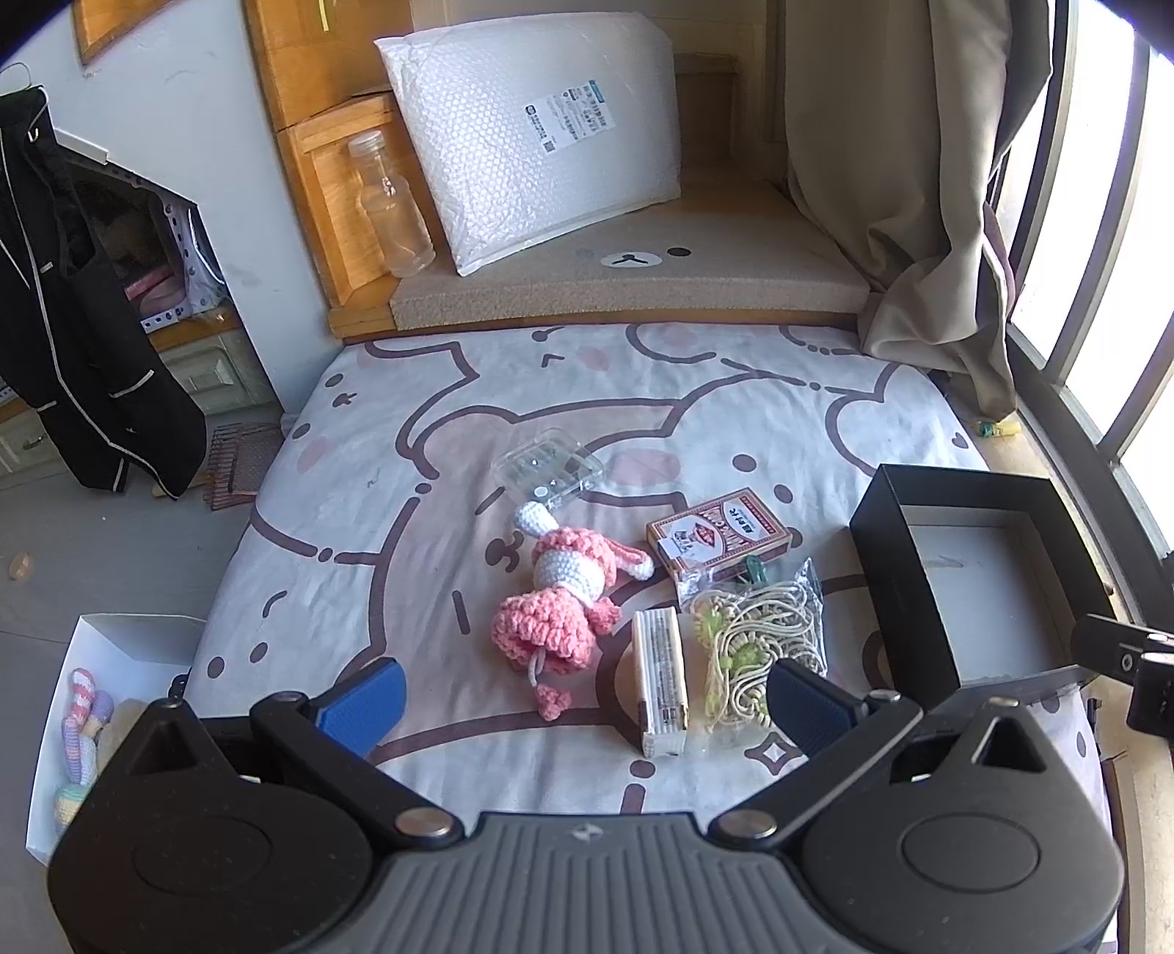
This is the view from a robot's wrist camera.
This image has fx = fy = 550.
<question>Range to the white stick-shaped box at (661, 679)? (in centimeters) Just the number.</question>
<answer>28.4</answer>
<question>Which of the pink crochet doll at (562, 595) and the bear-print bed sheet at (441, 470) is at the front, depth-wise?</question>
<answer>pink crochet doll</answer>
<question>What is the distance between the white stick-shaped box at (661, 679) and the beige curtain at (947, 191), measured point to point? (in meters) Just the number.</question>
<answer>0.560</answer>
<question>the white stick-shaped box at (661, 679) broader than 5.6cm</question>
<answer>No.</answer>
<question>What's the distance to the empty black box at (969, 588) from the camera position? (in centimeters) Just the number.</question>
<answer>36.2</answer>
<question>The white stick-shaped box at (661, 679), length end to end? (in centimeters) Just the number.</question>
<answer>8.4</answer>
